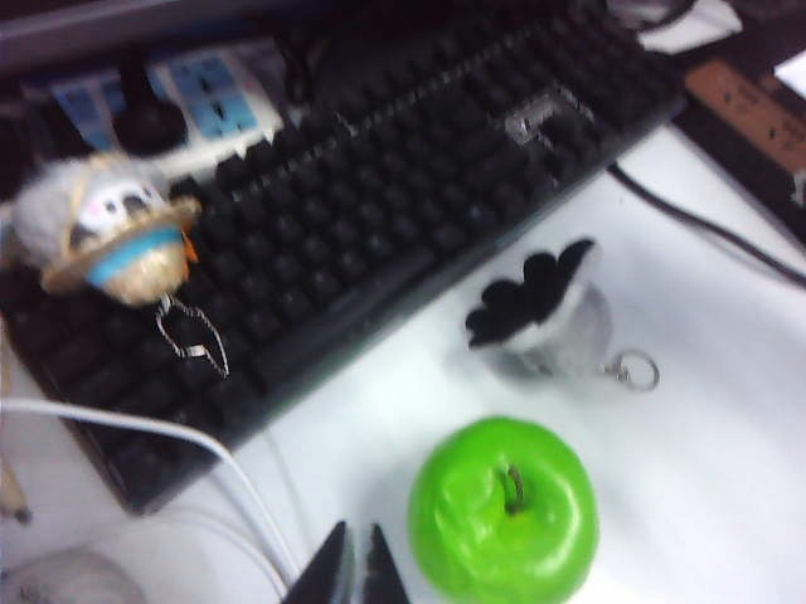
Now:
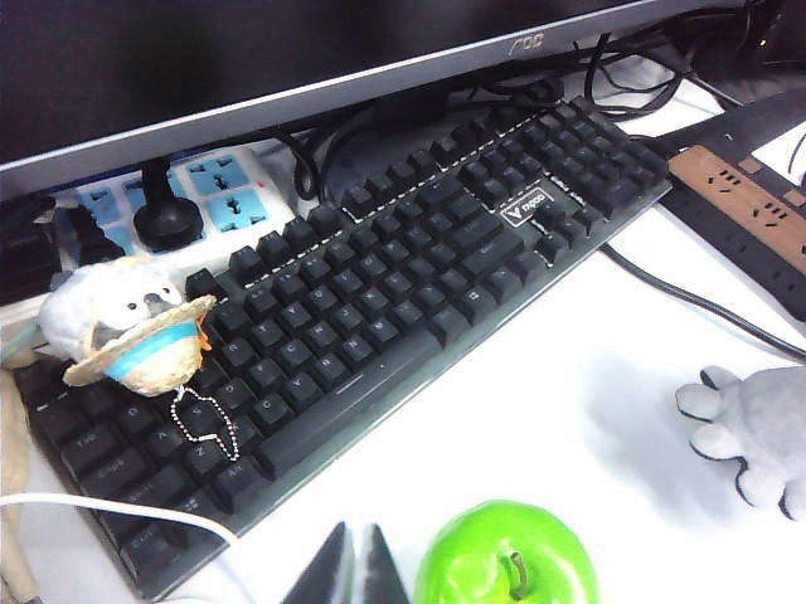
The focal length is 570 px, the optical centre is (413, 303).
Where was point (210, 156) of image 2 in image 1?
[195, 57]
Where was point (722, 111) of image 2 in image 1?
[741, 28]
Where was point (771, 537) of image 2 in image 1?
[766, 461]
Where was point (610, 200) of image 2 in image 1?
[621, 116]
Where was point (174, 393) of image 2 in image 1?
[159, 304]
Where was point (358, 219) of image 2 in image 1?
[353, 128]
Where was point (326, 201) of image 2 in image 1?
[319, 109]
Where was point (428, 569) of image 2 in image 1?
[424, 481]
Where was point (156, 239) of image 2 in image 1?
[136, 142]
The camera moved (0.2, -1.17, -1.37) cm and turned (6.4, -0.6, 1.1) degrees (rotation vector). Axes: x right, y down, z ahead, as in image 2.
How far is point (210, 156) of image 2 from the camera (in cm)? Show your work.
In image 1: (195, 57)
Lens distortion: small
With the camera's turn undone = (195, 57) rotated by (-6.4, 0.6, -1.1) degrees = (206, 134)
Parallax in y = 134 - 156 = -22 px
Pixels from centre = 134 - 303 = -169 px
Depth = (focal length * move down - pixels from centre * move ahead) / parallax = (570 * (-1.17) - (-169) * (-1.37)) / (-22) = (-666.9 - 231.53) / (-22) = -898.43 / (-22) = 40.8 cm
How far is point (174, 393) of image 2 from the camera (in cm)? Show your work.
In image 1: (159, 304)
Lens distortion: small
With the camera's turn undone = (159, 304) rotated by (-6.4, 0.6, -1.1) degrees = (165, 373)
Parallax in y = 373 - 393 = -20 px
Pixels from centre = 373 - 303 = 70 px
Depth = (focal length * move down - pixels from centre * move ahead) / parallax = (570 * (-1.17) - 70 * (-1.37)) / (-20) = (-666.9 - (-95.9)) / (-20) = -571 / (-20) = 28.6 cm
